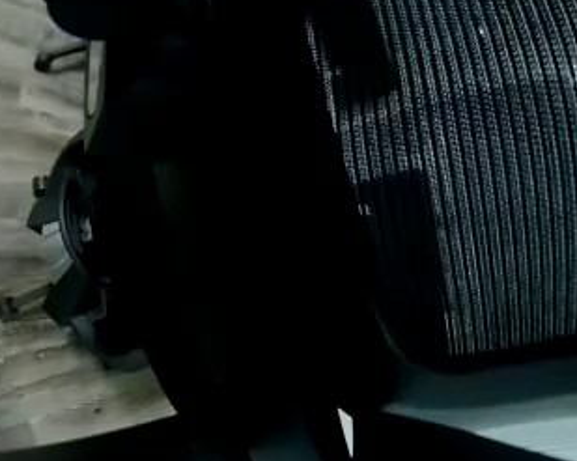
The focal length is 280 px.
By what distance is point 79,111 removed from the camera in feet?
3.056

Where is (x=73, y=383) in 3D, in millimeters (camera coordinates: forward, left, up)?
(691, 697, -467)

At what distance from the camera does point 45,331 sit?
674mm

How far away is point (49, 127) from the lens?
2.672 feet

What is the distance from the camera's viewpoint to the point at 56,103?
2.791 feet

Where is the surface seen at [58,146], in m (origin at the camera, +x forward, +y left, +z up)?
(0.835, 0.801, 0.321)

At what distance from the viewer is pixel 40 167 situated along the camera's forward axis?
2.508 ft

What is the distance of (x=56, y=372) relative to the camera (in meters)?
0.659

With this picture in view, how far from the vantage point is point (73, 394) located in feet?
2.218

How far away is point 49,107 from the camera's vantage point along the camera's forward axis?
2.705 feet

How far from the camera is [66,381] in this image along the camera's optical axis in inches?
26.48
